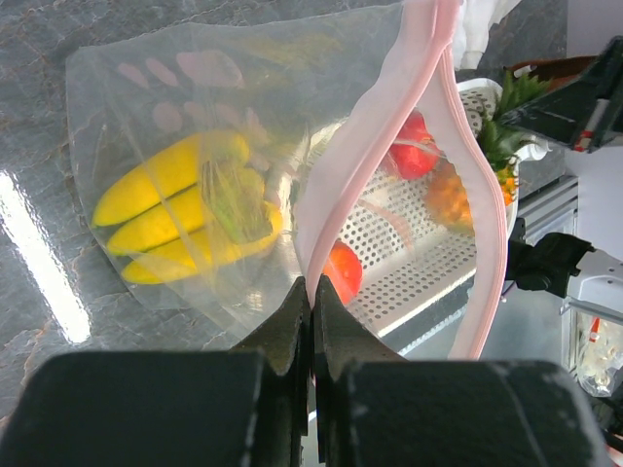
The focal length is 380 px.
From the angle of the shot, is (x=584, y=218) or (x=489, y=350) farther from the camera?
(x=584, y=218)

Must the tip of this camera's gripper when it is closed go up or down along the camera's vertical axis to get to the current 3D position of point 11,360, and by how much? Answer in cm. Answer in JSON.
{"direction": "down", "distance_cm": 8.8}

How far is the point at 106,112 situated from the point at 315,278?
0.943 feet

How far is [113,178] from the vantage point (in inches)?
13.22

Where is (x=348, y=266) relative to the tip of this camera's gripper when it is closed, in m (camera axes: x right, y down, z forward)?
(0.034, 0.014, 0.255)

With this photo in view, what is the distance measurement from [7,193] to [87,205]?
0.181 feet

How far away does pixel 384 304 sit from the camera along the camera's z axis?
0.472 metres

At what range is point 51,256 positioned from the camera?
0.322m

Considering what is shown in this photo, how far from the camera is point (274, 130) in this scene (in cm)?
37.8

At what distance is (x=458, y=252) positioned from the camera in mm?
531

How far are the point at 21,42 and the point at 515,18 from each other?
2.094 ft

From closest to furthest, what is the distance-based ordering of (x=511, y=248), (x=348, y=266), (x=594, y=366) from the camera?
(x=348, y=266)
(x=511, y=248)
(x=594, y=366)

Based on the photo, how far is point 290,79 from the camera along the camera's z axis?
393 millimetres

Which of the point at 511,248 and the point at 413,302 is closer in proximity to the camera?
the point at 413,302

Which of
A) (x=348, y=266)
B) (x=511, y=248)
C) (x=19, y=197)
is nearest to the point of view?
(x=19, y=197)

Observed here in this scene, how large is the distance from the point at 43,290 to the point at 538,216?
78.5 centimetres

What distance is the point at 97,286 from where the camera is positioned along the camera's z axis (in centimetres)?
34.6

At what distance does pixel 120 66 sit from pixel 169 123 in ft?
0.193

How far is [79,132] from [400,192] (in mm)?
363

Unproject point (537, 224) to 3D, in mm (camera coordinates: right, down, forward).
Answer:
(430, -21, 737)

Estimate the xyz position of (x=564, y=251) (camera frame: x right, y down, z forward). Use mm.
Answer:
(352, 23, 538)

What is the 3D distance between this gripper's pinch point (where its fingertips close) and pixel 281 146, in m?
0.251

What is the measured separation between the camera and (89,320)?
0.348 m

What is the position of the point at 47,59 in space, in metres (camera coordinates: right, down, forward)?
(-0.211, -0.137, 0.295)

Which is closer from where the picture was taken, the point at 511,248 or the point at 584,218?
the point at 511,248

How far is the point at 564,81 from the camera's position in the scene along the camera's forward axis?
49.5 centimetres

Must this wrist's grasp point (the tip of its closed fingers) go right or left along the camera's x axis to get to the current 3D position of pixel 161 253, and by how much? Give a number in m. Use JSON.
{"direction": "left", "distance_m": 0.139}
